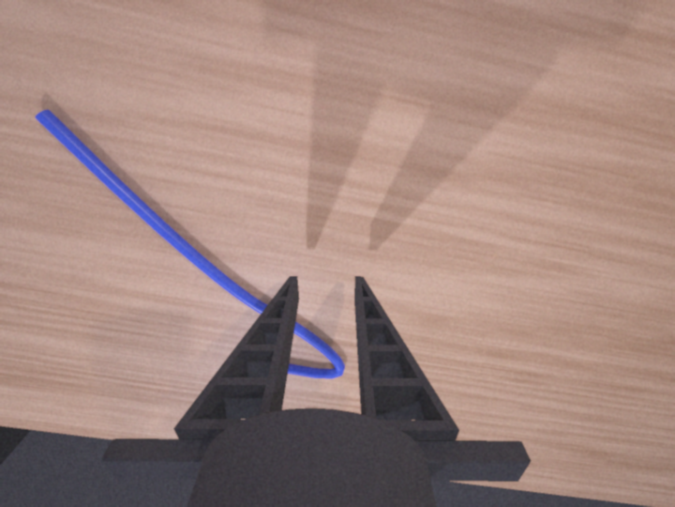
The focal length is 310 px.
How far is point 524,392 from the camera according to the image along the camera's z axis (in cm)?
22.3

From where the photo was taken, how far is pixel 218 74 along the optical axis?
0.421ft

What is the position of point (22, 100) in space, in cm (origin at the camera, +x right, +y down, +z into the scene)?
(-13.4, -6.5, 13.4)

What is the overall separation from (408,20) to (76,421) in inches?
13.51

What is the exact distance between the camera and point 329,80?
0.422 ft

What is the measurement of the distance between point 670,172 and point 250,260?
20.7 cm

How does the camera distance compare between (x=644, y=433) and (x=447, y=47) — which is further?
(x=644, y=433)

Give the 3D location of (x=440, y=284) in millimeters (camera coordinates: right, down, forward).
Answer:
(58, 17, 178)

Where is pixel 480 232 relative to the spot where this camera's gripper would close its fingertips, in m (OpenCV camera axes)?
(0.079, -0.028, 0.004)

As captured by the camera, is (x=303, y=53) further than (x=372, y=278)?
No

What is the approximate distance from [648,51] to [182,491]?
2910mm

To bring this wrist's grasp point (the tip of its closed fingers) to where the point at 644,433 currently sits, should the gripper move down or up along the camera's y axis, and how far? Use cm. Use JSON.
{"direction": "down", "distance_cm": 12.2}

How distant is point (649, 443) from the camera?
0.251m

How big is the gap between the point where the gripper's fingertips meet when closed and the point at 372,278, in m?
0.032

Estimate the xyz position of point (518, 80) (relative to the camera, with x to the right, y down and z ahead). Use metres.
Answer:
(0.074, -0.070, 0.128)

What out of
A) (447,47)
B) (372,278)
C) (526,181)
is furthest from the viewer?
(372,278)

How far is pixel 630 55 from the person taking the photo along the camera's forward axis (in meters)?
0.123

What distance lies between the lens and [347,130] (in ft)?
0.453

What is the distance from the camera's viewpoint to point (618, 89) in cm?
12.9

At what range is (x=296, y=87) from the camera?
5.13 inches

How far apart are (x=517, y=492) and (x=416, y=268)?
2.756 m

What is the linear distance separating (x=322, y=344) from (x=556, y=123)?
0.164 m

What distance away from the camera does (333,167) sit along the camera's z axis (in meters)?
0.146

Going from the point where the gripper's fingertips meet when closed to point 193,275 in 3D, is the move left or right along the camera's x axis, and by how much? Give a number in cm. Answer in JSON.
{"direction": "left", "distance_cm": 7.6}

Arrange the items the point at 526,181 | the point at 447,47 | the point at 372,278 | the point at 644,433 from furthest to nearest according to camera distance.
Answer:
the point at 644,433 > the point at 372,278 > the point at 526,181 > the point at 447,47

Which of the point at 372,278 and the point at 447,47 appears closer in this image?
the point at 447,47

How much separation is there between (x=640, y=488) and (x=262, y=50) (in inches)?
17.84
